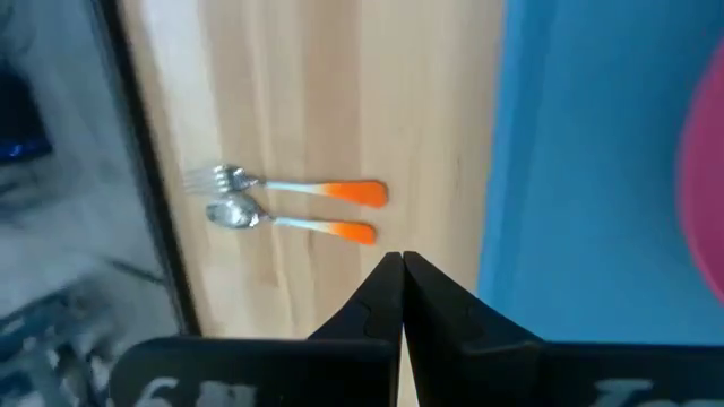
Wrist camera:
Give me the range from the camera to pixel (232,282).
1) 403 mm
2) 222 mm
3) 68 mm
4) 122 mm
1
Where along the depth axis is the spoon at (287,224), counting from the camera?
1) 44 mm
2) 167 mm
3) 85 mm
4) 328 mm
4
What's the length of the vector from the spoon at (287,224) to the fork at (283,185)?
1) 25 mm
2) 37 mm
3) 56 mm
2
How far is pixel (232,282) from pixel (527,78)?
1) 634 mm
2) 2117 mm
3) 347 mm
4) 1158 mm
3
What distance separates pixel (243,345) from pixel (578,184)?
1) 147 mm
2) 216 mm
2
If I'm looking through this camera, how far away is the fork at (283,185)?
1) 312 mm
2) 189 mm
1
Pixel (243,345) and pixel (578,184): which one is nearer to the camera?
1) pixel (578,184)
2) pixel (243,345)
2
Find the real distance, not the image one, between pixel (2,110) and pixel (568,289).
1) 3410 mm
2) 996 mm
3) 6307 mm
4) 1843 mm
4
